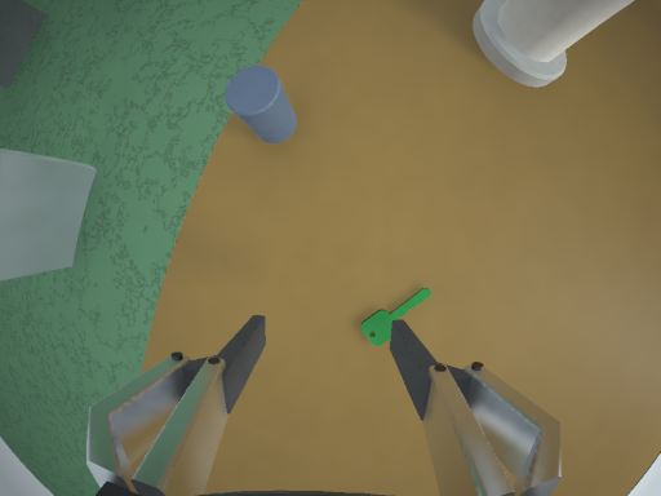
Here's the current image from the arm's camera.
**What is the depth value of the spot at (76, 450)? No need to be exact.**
130 cm.

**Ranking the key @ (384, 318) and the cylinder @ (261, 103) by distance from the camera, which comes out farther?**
The key.

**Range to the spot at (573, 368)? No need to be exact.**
20 cm.

